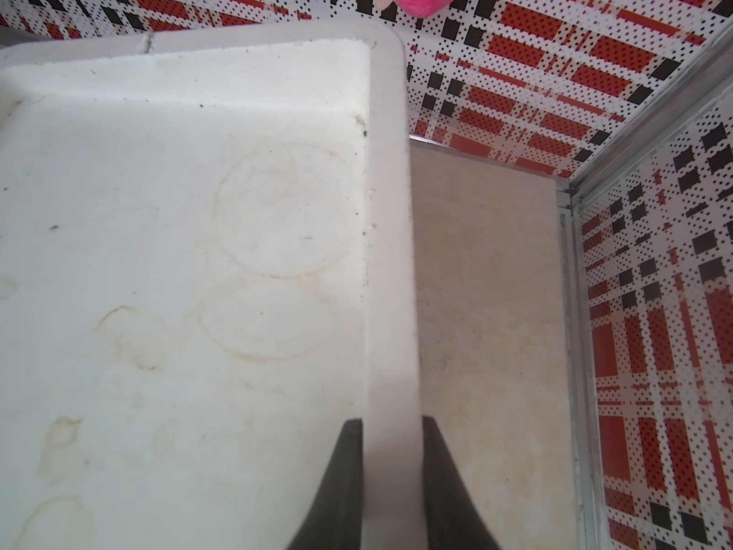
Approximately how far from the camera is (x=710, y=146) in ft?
1.07

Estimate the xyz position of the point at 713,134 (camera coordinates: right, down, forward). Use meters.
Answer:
(0.394, -0.149, 0.326)

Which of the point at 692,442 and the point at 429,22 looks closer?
the point at 692,442

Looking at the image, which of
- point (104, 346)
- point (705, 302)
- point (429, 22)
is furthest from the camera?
point (429, 22)

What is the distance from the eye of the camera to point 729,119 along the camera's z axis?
0.31 meters

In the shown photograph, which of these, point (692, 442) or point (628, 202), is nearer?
point (692, 442)

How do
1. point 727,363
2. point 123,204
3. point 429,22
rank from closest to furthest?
point 123,204
point 727,363
point 429,22

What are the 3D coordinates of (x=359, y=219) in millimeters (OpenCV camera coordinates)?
(-2, -22, 131)

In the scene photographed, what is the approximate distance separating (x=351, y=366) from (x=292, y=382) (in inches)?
0.85

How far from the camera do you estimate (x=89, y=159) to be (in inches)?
5.97

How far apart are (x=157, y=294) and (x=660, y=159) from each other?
1.841 feet

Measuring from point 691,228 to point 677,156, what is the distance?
0.312ft

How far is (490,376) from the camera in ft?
1.25

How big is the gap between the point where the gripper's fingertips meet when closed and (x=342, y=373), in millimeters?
28

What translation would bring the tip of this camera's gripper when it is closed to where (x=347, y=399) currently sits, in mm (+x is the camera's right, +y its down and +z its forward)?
(-12, -9, 14)

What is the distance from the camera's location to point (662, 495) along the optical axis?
0.32 m

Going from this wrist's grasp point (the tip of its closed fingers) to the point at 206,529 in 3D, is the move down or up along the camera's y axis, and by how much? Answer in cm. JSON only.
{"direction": "down", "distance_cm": 2.5}

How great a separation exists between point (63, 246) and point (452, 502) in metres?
0.17

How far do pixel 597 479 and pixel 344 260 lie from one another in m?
0.49

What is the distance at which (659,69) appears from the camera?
0.35 m

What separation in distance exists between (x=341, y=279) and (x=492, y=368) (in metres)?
0.33

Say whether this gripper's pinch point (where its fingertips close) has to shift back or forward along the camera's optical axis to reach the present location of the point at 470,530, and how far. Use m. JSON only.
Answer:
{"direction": "back", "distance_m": 0.039}

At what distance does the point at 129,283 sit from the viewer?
129 millimetres

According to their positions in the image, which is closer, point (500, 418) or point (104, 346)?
point (104, 346)

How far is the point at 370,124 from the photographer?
11.4 centimetres

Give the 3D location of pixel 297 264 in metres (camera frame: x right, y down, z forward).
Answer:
(-0.028, -0.004, 0.126)

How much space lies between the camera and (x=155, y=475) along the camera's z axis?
0.11 m
